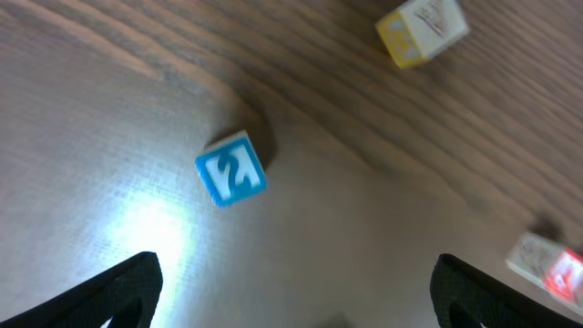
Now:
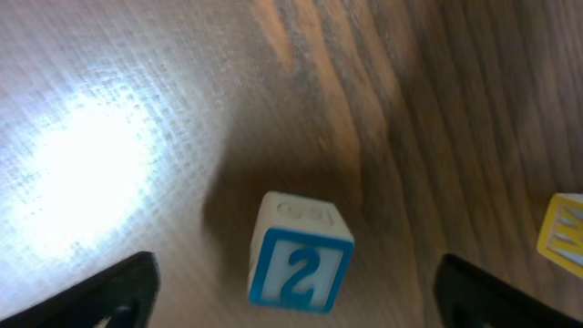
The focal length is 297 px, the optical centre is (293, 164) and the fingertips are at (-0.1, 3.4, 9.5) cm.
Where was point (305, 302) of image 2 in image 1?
[248, 187]
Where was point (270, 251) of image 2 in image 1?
[206, 172]
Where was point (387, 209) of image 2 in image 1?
[279, 110]
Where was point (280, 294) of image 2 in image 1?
[230, 192]
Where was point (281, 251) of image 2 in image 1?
[211, 167]
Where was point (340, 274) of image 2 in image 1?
[253, 158]
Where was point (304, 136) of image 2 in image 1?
[197, 108]
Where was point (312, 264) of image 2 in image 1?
[234, 162]
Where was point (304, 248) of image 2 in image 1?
[221, 157]
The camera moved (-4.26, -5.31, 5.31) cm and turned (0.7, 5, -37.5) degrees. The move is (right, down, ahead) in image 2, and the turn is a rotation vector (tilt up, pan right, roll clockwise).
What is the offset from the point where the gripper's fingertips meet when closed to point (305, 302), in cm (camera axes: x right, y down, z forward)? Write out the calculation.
Match in image 1: (248, 187)
Lens distortion: small
With the camera's turn undone = (248, 187) rotated by (-0.7, -5, 37.5) degrees = (217, 150)
Disparity in y = 150 - 302 = -152 px
Pixels from centre = 150 - 164 = -14 px
Depth = (focal length * move down - pixels from centre * move ahead) / disparity = (297 * (-5.31) - (-14) * 5.31) / (-152) = (-1577.07 - (-74.34)) / (-152) = -1502.73 / (-152) = 9.9 cm
Right of the camera = (x - centre x) * depth / focal length = (305 - 293) * 9.9 / 297 = 0.4 cm
Down from the camera = (y - centre y) * depth / focal length = (302 - 164) * 9.9 / 297 = 4.6 cm
From the fingertips = (right, down, depth) - fingertips = (0.4, 4.6, 9.9) - (-0.1, 3.4, 9.5) = (0.5, 1.2, 0.4) cm
Between the fingers? maybe
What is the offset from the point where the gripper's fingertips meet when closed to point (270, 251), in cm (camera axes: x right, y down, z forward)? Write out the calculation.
Match in image 1: (206, 172)
Lens distortion: small
With the camera's turn undone = (206, 172) rotated by (-0.7, -5, 37.5) degrees = (191, 111)
Disparity in y = 111 - 251 = -140 px
Pixels from centre = 111 - 164 = -53 px
Depth = (focal length * move down - pixels from centre * move ahead) / disparity = (297 * (-5.31) - (-53) * 5.31) / (-140) = (-1577.07 - (-281.43)) / (-140) = -1295.64 / (-140) = 9.3 cm
Right of the camera = (x - centre x) * depth / focal length = (270 - 293) * 9.3 / 297 = -0.7 cm
Down from the camera = (y - centre y) * depth / focal length = (251 - 164) * 9.3 / 297 = 2.7 cm
From the fingertips = (right, down, depth) - fingertips = (-0.7, 2.7, 9.3) - (-0.1, 3.4, 9.5) = (-0.6, -0.7, -0.2) cm
Between the fingers? yes
